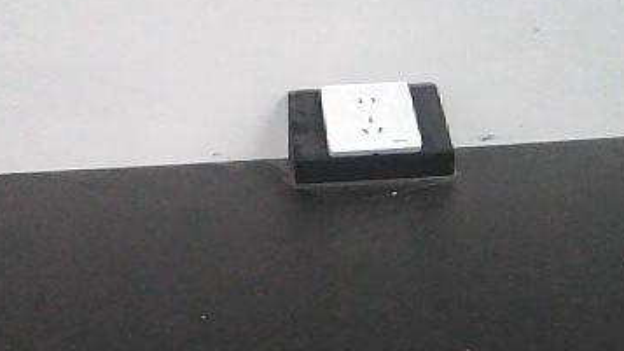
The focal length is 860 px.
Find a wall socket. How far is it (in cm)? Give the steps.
Position in the image: (367, 116)
Edge pixels: (323, 121), (414, 116)
Size in pixels = sqrt((414 - 323)^2 + (121 - 116)^2) = 91 px
True size: about 8.5 cm
Depth = focal length * true size / size in pixels = 860 * 8.5 / 91 = 80.3 cm
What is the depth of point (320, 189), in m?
0.765
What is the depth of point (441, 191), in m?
0.751
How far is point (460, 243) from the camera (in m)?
0.635
